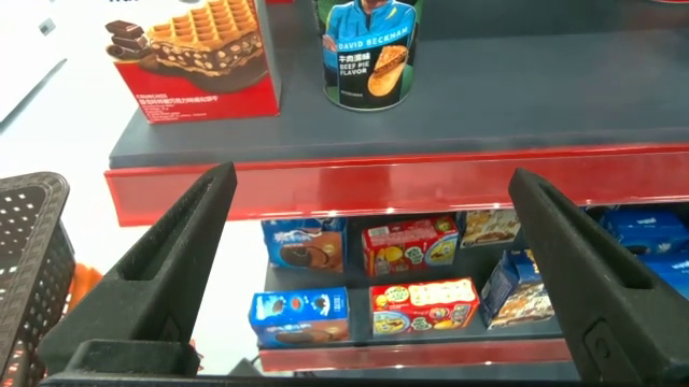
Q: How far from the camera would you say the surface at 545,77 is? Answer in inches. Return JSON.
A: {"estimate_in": 10.5}
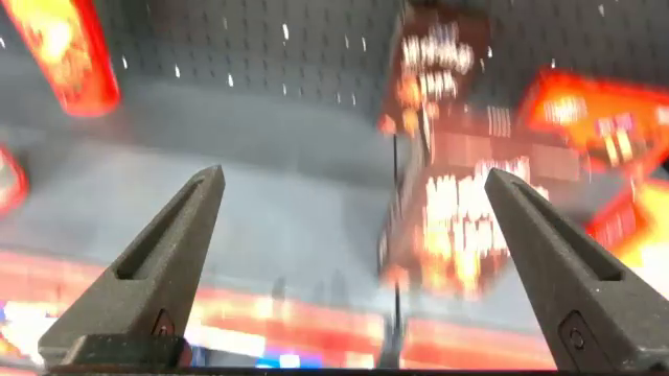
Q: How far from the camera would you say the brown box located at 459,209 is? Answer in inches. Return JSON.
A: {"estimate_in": 8.5}
